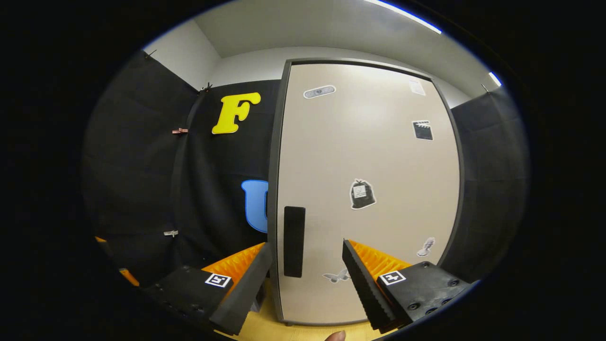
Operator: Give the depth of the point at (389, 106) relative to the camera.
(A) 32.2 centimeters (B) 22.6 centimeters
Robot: B
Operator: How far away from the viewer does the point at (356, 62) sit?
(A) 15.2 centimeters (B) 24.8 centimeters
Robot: B
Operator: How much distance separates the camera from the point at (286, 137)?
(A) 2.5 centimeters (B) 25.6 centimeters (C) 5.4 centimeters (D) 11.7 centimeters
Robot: B
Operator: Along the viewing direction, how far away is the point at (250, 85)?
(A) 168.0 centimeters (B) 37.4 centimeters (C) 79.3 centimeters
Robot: C
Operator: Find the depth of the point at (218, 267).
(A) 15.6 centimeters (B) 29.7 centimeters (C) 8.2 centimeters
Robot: C
